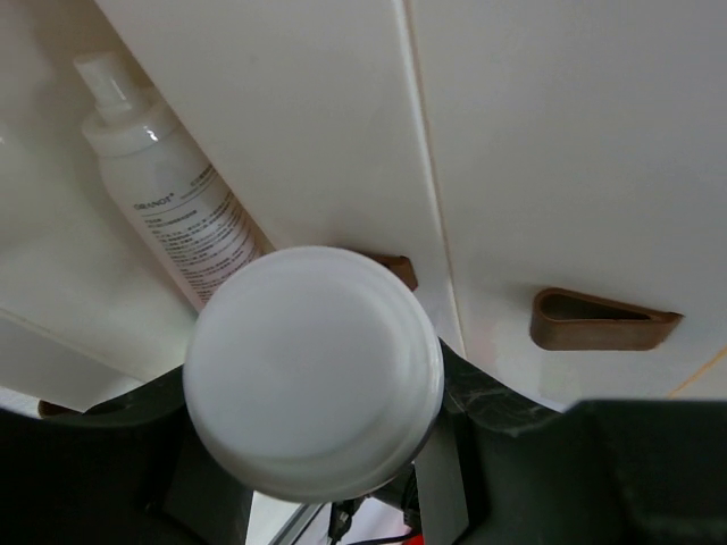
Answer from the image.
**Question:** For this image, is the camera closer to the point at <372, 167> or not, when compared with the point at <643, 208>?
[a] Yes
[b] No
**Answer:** b

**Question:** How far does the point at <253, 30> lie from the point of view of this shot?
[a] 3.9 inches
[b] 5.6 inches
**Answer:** a

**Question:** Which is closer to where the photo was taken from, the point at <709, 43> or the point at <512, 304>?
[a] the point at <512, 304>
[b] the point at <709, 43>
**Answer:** b

